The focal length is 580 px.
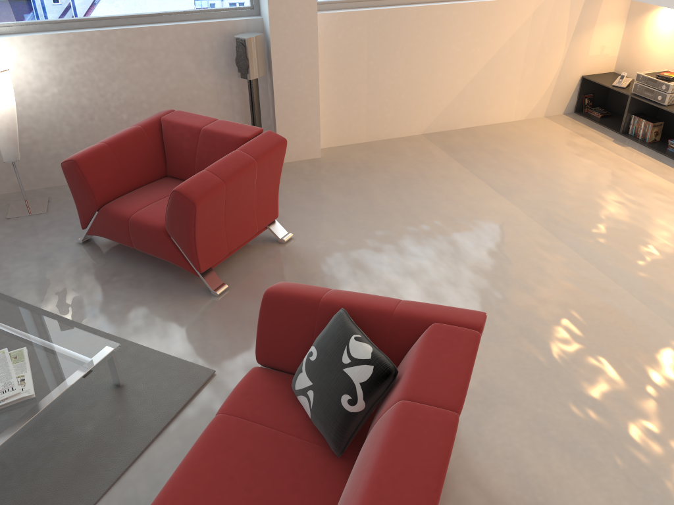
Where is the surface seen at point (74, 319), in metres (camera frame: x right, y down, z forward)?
(-1.52, 0.39, 3.38)

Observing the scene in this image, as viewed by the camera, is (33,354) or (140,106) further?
(140,106)

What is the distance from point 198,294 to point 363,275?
1037mm

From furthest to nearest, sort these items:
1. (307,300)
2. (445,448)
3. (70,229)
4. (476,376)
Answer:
(70,229) → (476,376) → (307,300) → (445,448)

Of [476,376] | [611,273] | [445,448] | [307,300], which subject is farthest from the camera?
[611,273]

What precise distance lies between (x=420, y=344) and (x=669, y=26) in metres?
5.04

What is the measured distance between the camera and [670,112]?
5.61 meters

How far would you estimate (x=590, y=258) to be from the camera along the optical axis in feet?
12.7

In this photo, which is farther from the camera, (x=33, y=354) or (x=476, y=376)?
(x=476, y=376)

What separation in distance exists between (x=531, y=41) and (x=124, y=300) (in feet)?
14.8

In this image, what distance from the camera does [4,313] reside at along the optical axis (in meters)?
2.96

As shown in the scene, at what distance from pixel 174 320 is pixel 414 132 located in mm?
3342

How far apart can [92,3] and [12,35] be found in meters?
0.62

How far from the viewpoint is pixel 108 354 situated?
270 cm

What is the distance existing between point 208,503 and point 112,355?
114cm

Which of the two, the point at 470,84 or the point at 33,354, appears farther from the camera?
the point at 470,84

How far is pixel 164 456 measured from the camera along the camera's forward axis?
101 inches

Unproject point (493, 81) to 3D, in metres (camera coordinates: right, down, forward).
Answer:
(1.55, -1.69, 5.78)

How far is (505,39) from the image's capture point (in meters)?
5.58

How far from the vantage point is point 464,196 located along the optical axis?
4658mm

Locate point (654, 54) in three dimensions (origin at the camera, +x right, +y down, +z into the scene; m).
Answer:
(3.09, -1.93, 5.69)

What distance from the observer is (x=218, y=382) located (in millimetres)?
2947

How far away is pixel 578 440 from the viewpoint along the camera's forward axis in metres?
2.62
